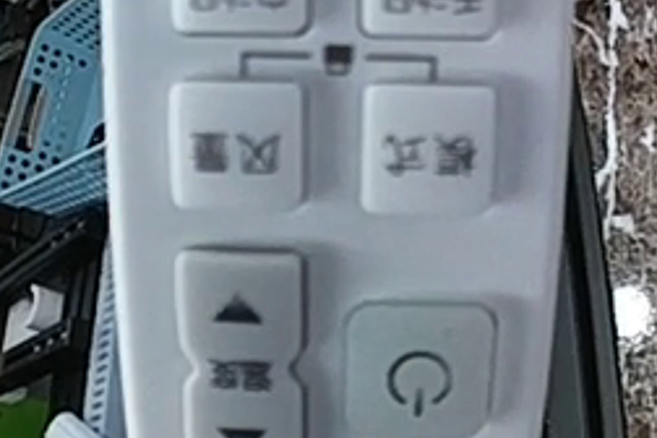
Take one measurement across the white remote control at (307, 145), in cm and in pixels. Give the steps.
Real size ≈ 3.5 cm
Edges: (108, 145), (567, 145)
Size in pixels = 567 - 108 = 459 px
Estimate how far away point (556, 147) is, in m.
0.065
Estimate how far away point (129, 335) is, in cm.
7.0
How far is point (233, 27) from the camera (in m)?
0.064
